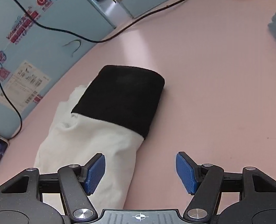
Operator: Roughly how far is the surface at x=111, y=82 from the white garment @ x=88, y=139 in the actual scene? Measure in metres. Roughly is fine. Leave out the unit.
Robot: 0.07
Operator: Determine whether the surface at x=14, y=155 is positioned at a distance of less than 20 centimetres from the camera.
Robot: no
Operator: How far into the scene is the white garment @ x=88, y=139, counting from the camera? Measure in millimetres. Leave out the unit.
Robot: 219
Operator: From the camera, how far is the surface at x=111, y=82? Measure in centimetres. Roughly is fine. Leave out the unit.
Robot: 22
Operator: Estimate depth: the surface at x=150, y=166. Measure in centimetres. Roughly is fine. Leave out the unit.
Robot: 19
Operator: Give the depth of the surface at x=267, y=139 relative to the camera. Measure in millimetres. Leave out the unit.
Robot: 141
